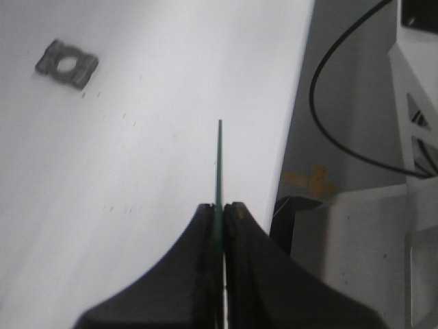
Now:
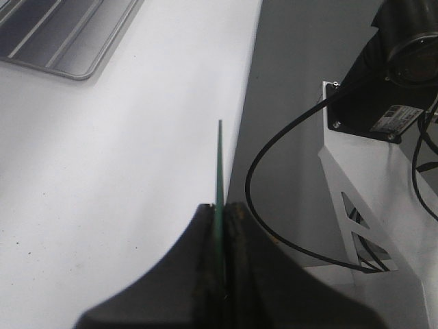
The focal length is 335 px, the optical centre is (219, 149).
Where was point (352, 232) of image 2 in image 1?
[412, 137]
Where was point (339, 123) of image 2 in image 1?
[413, 19]
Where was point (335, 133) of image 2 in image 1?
[408, 30]
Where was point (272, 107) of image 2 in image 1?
[327, 34]
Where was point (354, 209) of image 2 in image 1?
[418, 112]
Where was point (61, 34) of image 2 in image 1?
out of view
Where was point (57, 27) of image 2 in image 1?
out of view
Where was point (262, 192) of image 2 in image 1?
[311, 121]
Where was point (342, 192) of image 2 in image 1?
[408, 94]
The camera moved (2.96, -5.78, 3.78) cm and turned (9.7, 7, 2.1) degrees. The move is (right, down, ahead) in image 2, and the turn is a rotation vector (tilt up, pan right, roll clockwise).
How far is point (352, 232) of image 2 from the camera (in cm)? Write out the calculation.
Same point in image 1: (412, 137)
Lens distortion: small
Without the rotation = (412, 137) rotated by (-9.7, -7, -2.1) degrees = (362, 187)
Disparity in y = 187 - 232 = -45 px
Pixels from centre = 187 - 149 = 38 px
Depth = (focal length * move down - pixels from centre * move ahead) / disparity = (335 * (-5.78) - 38 * 3.78) / (-45) = (-1936.3 - 143.64) / (-45) = -2079.94 / (-45) = 46.2 cm
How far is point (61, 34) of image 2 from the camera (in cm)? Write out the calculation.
Same point in image 1: out of view, so can't triangulate
Estimated depth: about 43.2 cm
